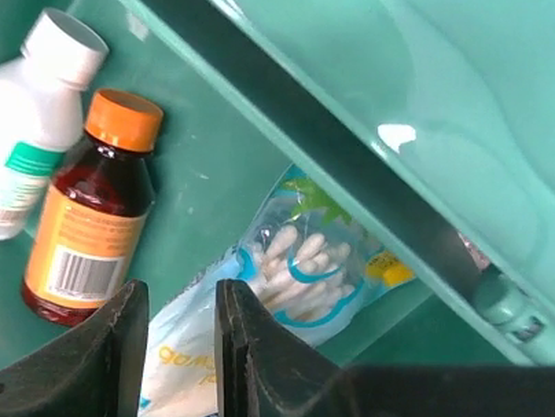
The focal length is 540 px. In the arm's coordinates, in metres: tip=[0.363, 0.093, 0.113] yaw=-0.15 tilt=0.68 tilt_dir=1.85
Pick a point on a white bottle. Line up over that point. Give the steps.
White bottle: at (14, 131)
Going straight down, the gripper lands at: (256, 210)
Gap right in the image ≈ -0.089 m
Gap up in the image ≈ 0.035 m
Image right, in the arm's axes = (cos(yaw), sin(yaw)) = (cos(-0.15), sin(-0.15)) = (0.989, -0.149)
Image up, in the arm's axes = (-sin(yaw), cos(yaw)) = (0.149, 0.989)
Move = gap right * image right + gap up * image up = -0.089 * (0.989, -0.149) + 0.035 * (0.149, 0.989) = (-0.083, 0.048) m
Goal = tip + move = (0.363, 0.093) + (-0.083, 0.048) = (0.280, 0.141) m
Length of the move = sqrt((-0.083)^2 + 0.048^2) = 0.096 m
Lined up before the move (within 0.02 m)? 0.096 >= 0.02, so no
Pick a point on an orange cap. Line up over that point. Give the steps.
Orange cap: at (125, 121)
Going straight down, the gripper lands at: (256, 210)
Gap right in the image ≈ -0.044 m
Gap up in the image ≈ 0.040 m
Image right, in the arm's axes = (cos(yaw), sin(yaw)) = (cos(-0.15), sin(-0.15)) = (0.989, -0.149)
Image up, in the arm's axes = (-sin(yaw), cos(yaw)) = (0.149, 0.989)
Move = gap right * image right + gap up * image up = -0.044 * (0.989, -0.149) + 0.040 * (0.149, 0.989) = (-0.038, 0.046) m
Goal = tip + move = (0.363, 0.093) + (-0.038, 0.046) = (0.325, 0.139) m
Length of the move = sqrt((-0.038)^2 + 0.046^2) = 0.060 m
Lined up before the move (within 0.02 m)? 0.060 >= 0.02, so no
